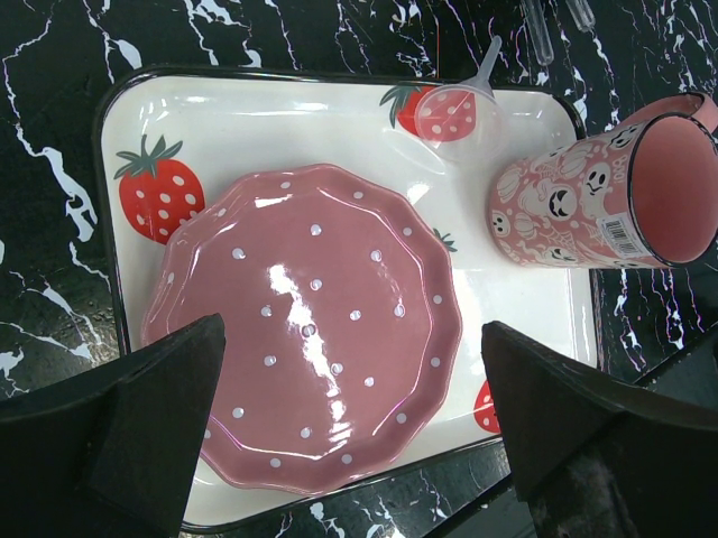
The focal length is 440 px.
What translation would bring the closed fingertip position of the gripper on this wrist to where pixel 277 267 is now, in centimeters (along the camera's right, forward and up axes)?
(-4.8, 11.5, 2.3)

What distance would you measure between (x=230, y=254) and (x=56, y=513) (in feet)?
0.63

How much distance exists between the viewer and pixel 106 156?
0.747ft

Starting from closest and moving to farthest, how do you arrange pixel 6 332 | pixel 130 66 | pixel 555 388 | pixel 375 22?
1. pixel 555 388
2. pixel 6 332
3. pixel 130 66
4. pixel 375 22

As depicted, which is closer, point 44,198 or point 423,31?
point 44,198

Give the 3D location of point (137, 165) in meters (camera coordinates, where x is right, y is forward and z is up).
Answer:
(-0.124, 0.241, 0.060)

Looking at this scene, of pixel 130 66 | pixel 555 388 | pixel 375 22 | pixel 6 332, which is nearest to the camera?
pixel 555 388

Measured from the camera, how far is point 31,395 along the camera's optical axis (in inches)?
3.05

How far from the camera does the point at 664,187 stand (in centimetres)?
27.7

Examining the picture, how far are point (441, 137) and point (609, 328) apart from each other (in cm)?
23.6

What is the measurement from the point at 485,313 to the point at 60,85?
306mm

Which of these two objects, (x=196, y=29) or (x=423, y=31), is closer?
(x=196, y=29)

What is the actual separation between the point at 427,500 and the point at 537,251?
19.8 cm

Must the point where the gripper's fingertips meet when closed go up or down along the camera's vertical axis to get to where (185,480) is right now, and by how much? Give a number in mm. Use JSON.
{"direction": "down", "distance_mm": 36}

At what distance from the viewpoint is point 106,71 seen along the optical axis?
0.792 ft

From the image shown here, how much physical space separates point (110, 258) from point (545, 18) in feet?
1.24

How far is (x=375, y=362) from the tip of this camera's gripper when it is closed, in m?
0.15

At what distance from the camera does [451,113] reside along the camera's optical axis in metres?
0.32

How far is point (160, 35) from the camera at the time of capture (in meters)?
0.25

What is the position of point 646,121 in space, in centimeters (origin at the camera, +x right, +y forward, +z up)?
(15.5, 23.4, 8.2)

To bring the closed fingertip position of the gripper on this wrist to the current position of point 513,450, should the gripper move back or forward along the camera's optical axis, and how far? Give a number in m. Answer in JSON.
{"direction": "back", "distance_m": 0.029}

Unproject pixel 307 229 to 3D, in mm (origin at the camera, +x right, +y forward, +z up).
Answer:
(-33, 271, 27)

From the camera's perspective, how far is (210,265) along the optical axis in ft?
0.81

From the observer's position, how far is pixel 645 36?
41.1cm

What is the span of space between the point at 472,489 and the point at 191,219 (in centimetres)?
28.3

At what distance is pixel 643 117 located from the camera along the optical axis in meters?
0.29

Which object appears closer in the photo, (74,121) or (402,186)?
(74,121)
